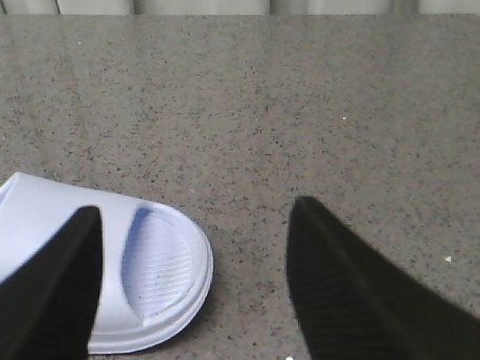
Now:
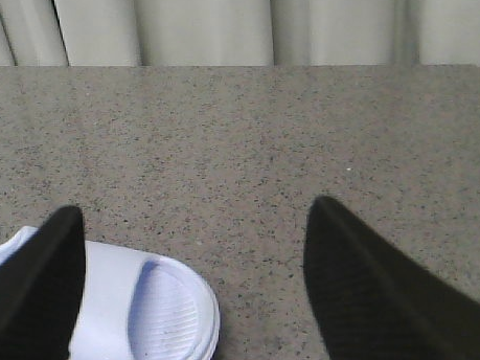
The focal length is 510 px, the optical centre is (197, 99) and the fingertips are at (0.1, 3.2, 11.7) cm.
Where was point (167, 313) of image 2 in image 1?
[161, 258]
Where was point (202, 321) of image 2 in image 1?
[196, 265]
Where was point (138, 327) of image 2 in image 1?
[132, 271]
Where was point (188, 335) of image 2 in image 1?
[182, 279]
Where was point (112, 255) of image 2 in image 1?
[106, 202]
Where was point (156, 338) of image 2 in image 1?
[149, 282]
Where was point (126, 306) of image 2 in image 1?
[118, 250]
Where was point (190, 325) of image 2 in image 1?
[184, 270]
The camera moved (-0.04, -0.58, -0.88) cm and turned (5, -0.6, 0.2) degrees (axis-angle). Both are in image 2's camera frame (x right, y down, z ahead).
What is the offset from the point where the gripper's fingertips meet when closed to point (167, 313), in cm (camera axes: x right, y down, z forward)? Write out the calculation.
Match in image 1: (161, 258)
Lens distortion: small
With the camera's turn undone = (161, 258) rotated by (-5, 0.6, -0.2) degrees = (166, 308)
Shift in y = 308 − 313 = -5 px, too small to triangulate
Estimated depth ≈ 30.7 cm
Right of the camera = (x − centre x) × depth ÷ focal length = (167 − 197) × 30.7 ÷ 510 = -1.8 cm
Down from the camera = (y − centre y) × depth ÷ focal length = (313 − 99) × 30.7 ÷ 510 = 12.9 cm
Offset = (right, down, depth) − fingertips = (-1.8, 12.9, 30.7) − (0.1, 3.2, 11.7) = (-1.9, 9.7, 19.0) cm
Between the fingers? no
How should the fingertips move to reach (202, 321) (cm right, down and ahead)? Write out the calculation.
Match in image 1: (196, 265)
Lens distortion: small
With the camera's turn undone = (196, 265) rotated by (-5, 0.6, -0.2) degrees = (202, 316)
Shift in y = 316 − 321 = -5 px, too small to triangulate
Estimated depth ≈ 28.8 cm
Right of the camera = (x − centre x) × depth ÷ focal length = (202 − 197) × 28.8 ÷ 510 = 0.3 cm
Down from the camera = (y − centre y) × depth ÷ focal length = (321 − 99) × 28.8 ÷ 510 = 12.5 cm
Offset = (right, down, depth) − fingertips = (0.3, 12.5, 28.8) − (0.1, 3.2, 11.7) = (0.2, 9.3, 17.1) cm
Between the fingers? no
